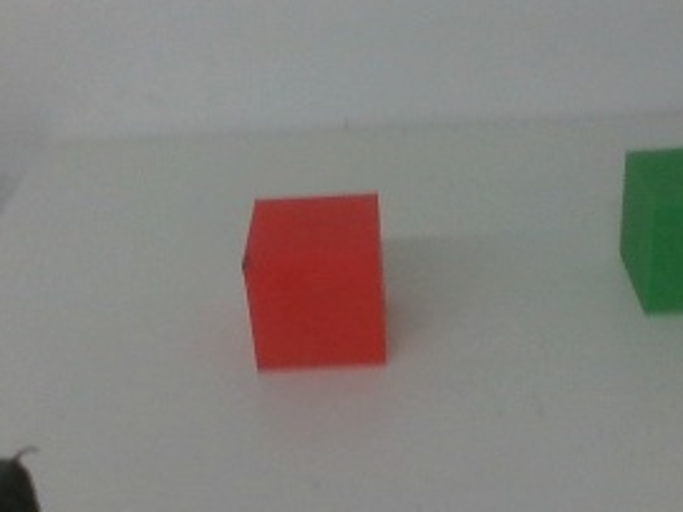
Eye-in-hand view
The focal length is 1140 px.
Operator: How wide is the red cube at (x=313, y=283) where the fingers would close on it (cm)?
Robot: Around 5.2 cm across.
